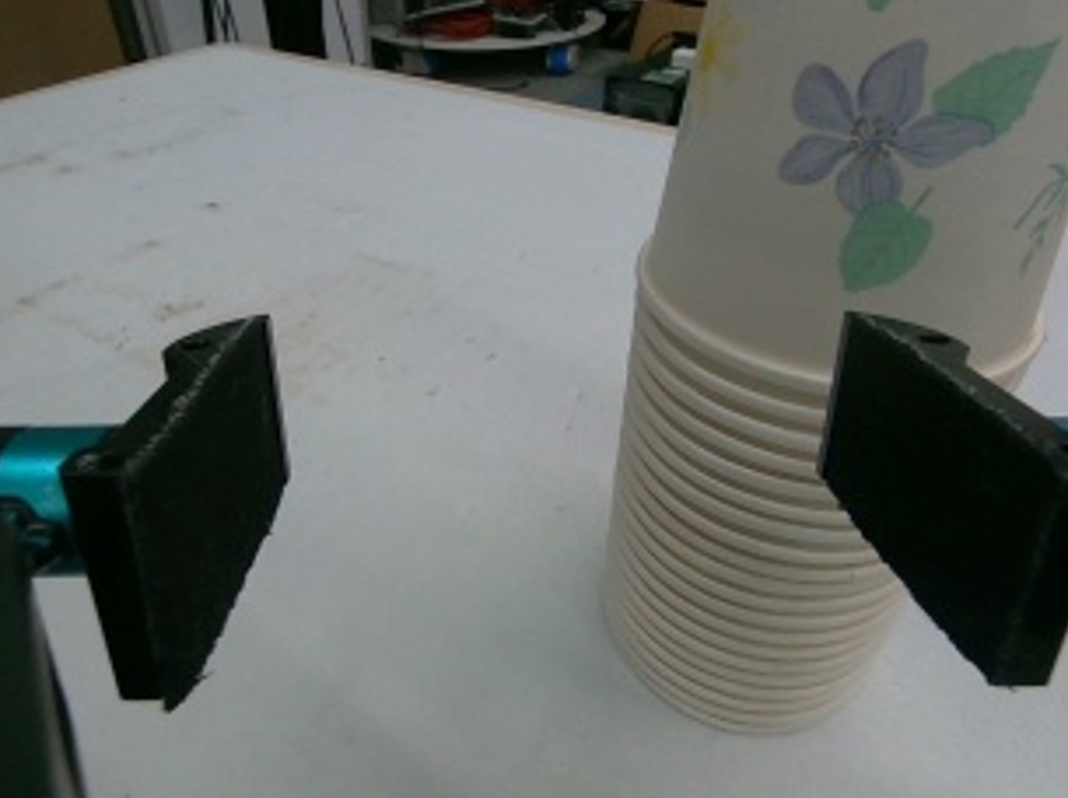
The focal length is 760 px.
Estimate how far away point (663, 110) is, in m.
1.62
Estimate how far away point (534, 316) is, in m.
0.33
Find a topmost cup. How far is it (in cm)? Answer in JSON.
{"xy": [894, 113], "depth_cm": 10.0}
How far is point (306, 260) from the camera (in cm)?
37.9
